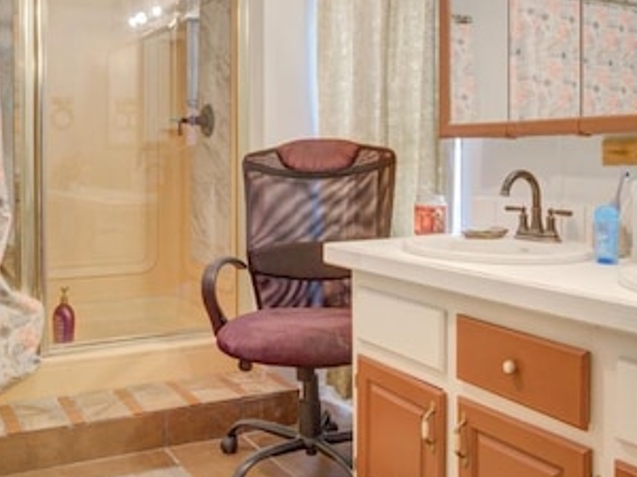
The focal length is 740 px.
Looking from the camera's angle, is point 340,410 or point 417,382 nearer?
point 417,382

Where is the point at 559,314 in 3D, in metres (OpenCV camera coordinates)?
(0.45, 0.14, 1.44)

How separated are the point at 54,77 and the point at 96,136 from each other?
1.12 feet

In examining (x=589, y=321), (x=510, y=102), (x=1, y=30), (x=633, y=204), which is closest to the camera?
(x=589, y=321)

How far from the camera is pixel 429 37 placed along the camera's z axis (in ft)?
8.10

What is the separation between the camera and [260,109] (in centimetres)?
327

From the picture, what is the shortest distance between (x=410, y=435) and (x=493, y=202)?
83 centimetres

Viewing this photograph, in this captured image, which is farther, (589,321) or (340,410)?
(340,410)

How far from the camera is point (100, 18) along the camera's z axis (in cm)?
340

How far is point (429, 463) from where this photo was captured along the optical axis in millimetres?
1837

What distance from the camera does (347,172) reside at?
8.69 feet

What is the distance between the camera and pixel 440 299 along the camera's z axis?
1789mm

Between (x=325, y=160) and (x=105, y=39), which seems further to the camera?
(x=105, y=39)

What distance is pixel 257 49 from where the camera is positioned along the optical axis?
10.8ft

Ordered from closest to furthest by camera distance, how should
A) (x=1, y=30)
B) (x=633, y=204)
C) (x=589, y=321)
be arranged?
(x=589, y=321) < (x=633, y=204) < (x=1, y=30)

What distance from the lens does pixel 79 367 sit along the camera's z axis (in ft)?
9.70

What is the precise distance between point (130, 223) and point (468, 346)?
2310 mm

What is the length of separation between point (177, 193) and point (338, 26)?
4.03 feet

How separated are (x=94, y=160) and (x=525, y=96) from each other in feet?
6.99

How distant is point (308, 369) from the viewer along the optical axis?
2435 mm

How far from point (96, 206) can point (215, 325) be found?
1.33 metres

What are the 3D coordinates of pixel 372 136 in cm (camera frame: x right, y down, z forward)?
(20, -39, 277)

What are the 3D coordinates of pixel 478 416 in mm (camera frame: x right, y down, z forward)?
(348, 387, 1680)
